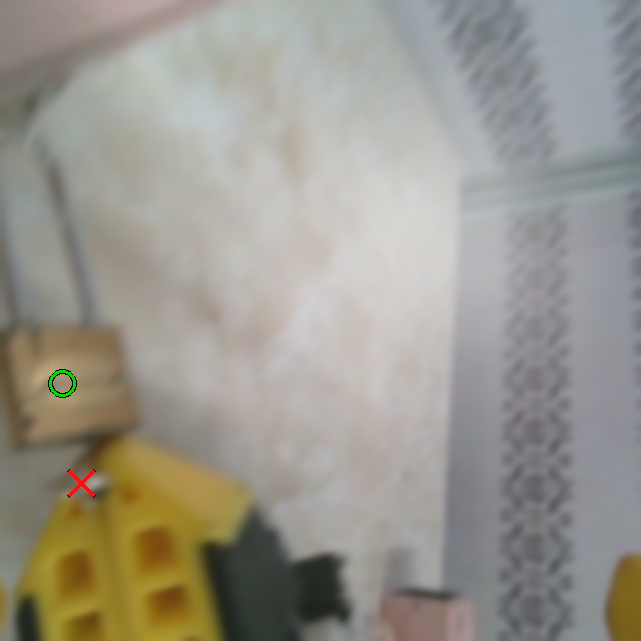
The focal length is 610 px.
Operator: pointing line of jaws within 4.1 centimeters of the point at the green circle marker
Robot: no
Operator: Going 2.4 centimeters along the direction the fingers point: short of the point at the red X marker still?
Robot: yes
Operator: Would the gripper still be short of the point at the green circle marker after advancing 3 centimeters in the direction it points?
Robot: yes
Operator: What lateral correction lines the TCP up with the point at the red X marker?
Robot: 4.9 centimeters to the left
